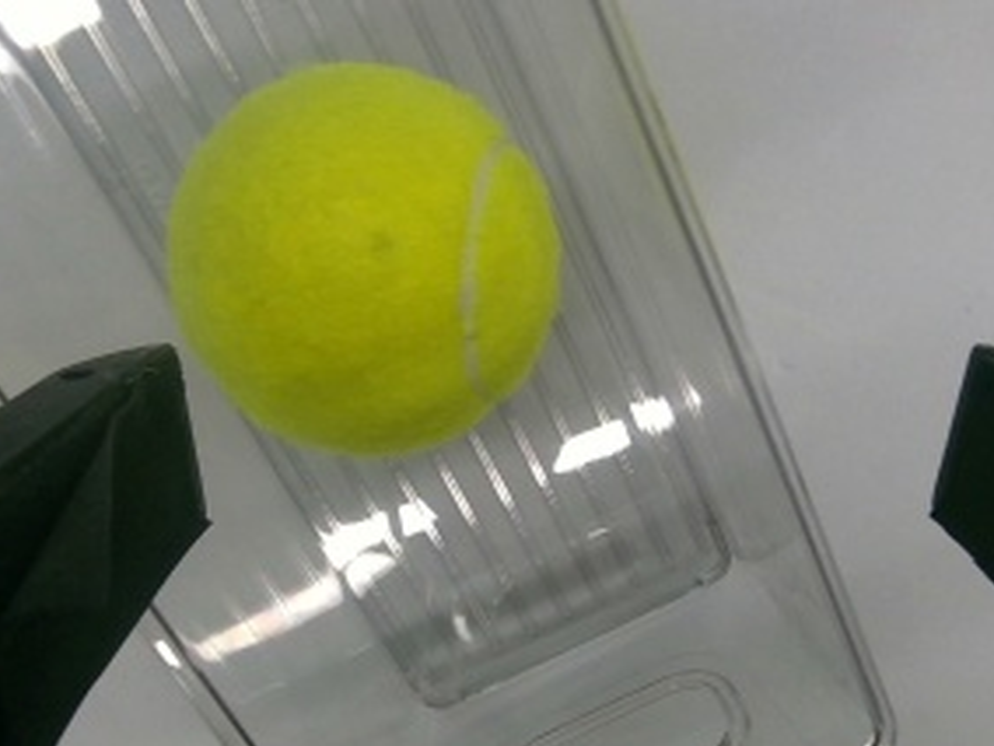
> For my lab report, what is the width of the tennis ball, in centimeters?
Close to 6.0 cm.
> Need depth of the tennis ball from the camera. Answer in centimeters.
10.6 cm or so.
